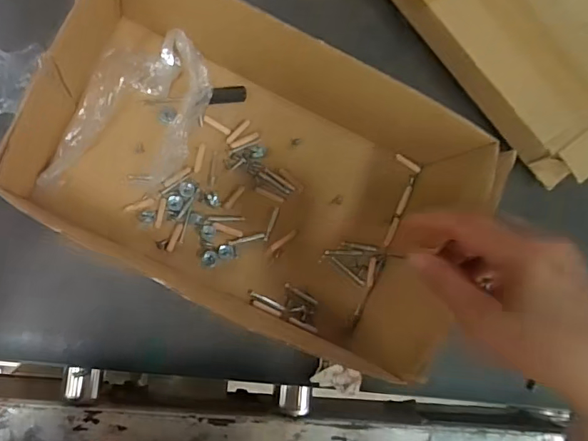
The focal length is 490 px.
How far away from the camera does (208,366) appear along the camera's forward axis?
0.46 meters

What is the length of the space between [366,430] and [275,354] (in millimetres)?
118

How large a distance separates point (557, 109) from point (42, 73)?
17.81 inches

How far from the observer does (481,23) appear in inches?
19.59

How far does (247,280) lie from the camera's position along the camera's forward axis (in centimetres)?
45.9

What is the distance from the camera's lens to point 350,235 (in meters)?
0.50

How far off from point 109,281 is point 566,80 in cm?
45.4

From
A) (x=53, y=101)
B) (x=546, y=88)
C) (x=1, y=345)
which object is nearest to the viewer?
(x=53, y=101)

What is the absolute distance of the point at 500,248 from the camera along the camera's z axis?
28.5 centimetres

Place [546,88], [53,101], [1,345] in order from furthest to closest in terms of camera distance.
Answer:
[546,88], [1,345], [53,101]

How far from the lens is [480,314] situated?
0.30 m

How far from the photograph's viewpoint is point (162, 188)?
0.44 meters

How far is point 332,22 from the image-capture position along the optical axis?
542mm

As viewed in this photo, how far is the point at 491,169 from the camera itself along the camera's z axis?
0.43 metres

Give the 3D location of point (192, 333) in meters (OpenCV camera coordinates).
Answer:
(-0.095, 0.104, 0.444)

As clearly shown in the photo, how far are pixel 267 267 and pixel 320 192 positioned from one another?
0.09 meters

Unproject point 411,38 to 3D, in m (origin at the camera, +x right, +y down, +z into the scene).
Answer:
(0.112, -0.183, 0.532)

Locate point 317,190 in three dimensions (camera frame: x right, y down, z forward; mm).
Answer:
(19, -28, 492)

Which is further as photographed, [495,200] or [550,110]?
[550,110]

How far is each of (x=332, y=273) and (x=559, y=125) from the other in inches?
9.63

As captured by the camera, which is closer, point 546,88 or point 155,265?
point 155,265

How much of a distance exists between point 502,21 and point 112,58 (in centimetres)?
35.7

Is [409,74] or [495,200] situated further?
[409,74]
